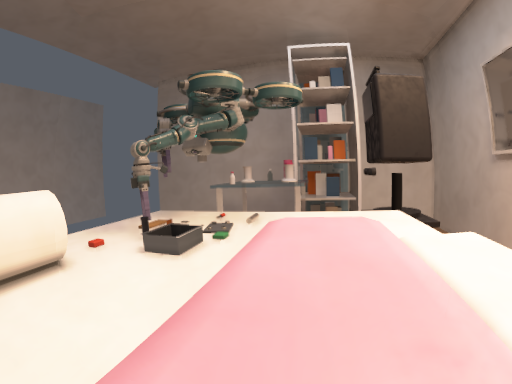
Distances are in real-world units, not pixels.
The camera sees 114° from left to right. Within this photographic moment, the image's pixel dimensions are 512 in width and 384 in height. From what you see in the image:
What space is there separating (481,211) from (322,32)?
3229 millimetres

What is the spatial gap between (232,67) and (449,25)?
3773 millimetres

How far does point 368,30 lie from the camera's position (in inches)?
116.31

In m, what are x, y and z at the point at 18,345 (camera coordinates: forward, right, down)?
(0.181, -0.295, 0.191)

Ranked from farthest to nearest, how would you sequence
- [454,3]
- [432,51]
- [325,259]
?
[432,51]
[454,3]
[325,259]

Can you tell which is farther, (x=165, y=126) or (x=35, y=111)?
(x=35, y=111)

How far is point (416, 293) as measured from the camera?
12.6 centimetres

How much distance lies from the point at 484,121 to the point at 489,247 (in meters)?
3.052

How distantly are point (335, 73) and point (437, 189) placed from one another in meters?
2.634

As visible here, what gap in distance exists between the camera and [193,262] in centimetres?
55.0

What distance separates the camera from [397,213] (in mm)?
1020

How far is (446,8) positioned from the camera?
1.986 meters

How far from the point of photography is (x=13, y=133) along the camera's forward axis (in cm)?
336.4

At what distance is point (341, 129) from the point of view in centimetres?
332.3

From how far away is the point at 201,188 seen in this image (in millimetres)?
4786

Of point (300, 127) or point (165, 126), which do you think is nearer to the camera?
point (165, 126)

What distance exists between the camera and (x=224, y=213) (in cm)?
115.4

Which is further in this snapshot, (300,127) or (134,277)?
(300,127)

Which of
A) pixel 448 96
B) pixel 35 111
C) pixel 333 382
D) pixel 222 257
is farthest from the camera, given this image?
pixel 35 111

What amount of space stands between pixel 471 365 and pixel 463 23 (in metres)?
3.914

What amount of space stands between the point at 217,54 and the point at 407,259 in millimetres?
4454

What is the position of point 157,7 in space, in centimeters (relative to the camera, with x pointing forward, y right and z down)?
(234.4, -116.0, -217.3)

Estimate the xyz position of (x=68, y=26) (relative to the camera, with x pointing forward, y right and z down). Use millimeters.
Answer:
(2200, -2401, -2119)
